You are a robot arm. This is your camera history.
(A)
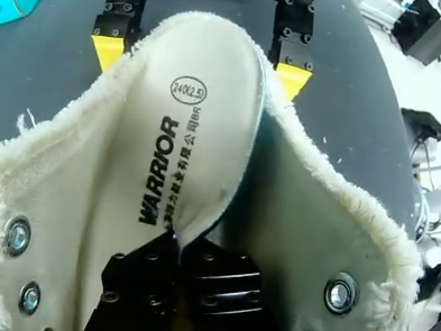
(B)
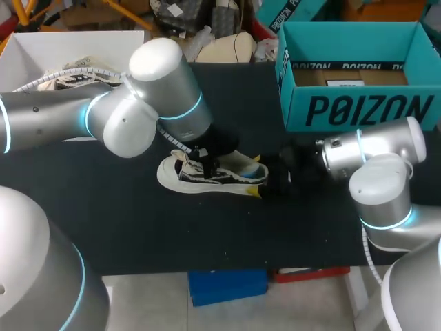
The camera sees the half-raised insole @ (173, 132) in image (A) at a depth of 10 cm.
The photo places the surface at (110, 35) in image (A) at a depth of 10 cm.
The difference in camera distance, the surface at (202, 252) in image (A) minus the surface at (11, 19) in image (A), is -4 cm.
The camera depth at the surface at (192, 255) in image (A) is 9 cm.
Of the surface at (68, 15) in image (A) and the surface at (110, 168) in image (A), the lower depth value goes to the surface at (110, 168) in image (A).
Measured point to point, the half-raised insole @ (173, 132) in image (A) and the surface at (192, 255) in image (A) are 5 cm apart.
